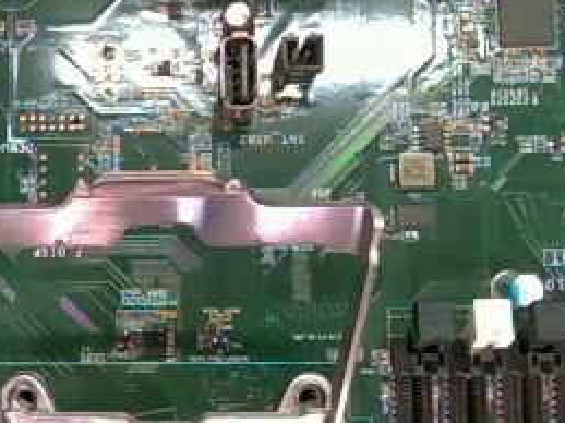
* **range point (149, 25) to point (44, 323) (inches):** 2.5
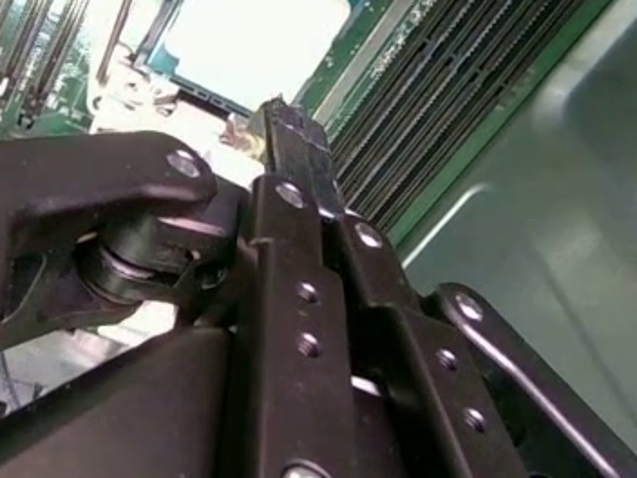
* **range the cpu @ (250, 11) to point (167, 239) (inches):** 4.3
